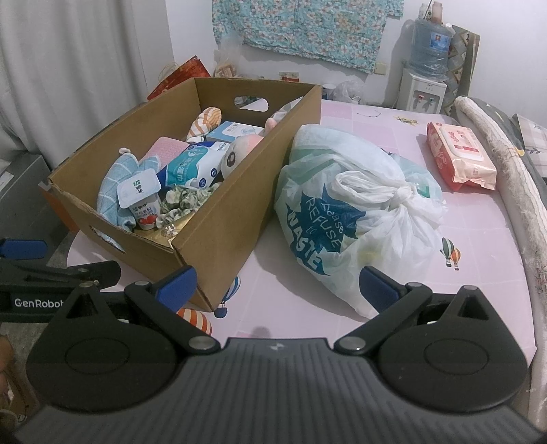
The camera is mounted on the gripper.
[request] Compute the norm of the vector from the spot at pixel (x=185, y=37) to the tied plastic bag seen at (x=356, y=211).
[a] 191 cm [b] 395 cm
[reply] [a] 191 cm
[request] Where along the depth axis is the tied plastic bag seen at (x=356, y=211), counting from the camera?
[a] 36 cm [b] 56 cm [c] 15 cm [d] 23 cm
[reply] [d] 23 cm
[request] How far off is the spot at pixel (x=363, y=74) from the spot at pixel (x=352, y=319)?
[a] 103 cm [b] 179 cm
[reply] [b] 179 cm
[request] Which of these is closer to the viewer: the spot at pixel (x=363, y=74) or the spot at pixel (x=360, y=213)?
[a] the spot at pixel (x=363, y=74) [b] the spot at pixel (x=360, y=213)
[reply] [b] the spot at pixel (x=360, y=213)
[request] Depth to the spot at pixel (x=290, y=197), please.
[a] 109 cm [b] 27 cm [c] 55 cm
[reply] [b] 27 cm
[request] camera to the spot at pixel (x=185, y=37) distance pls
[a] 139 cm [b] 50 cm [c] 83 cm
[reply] [a] 139 cm
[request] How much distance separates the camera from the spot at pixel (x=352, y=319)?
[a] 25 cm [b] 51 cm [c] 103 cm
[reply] [a] 25 cm
